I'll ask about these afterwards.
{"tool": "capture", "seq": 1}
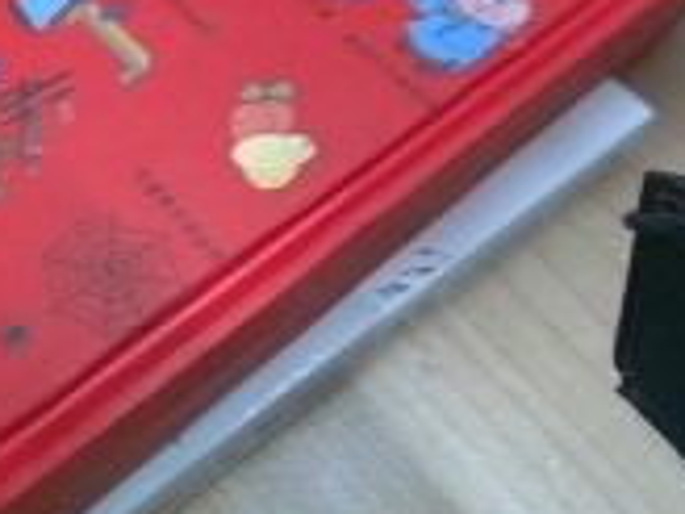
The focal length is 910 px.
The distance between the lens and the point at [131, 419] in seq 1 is 12.1 cm.
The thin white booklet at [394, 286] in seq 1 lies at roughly 15.2 cm from the camera.
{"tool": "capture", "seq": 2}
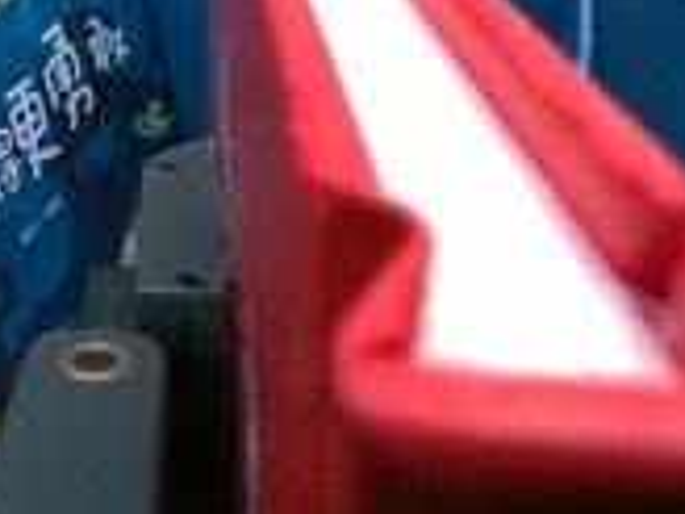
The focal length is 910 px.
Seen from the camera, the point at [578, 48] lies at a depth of 23.6 cm.
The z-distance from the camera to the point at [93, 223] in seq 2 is 29.8 cm.
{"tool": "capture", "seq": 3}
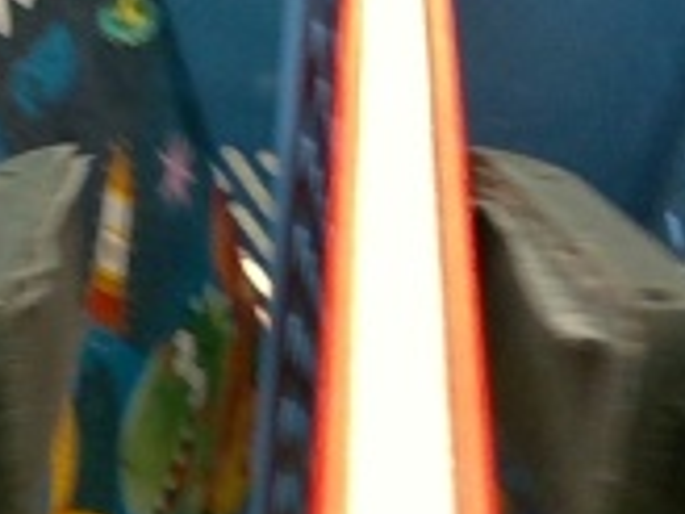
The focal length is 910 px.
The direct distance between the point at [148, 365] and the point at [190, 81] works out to 7.8 cm.
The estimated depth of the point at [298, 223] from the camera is 14.7 cm.
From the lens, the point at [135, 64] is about 21.4 cm away.
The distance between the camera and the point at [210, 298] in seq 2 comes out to 9.1 cm.
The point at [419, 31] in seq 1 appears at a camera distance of 15.0 cm.
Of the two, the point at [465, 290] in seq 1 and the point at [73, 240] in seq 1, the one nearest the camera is the point at [73, 240] in seq 1.
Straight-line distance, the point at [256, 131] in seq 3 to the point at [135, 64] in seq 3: 5.1 cm.
